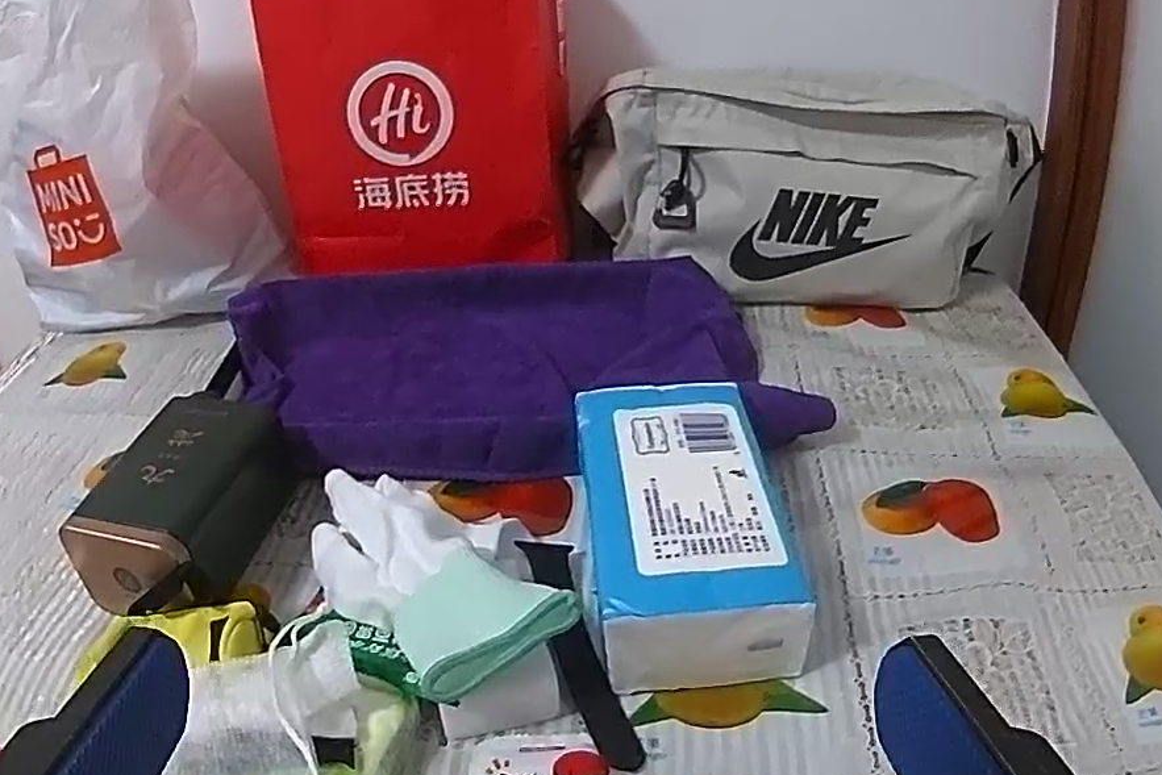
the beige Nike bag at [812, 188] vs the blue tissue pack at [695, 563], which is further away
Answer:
The beige Nike bag.
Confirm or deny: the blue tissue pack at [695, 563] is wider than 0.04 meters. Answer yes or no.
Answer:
Yes.
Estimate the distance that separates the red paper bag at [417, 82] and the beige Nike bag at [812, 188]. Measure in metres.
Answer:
0.308 meters.
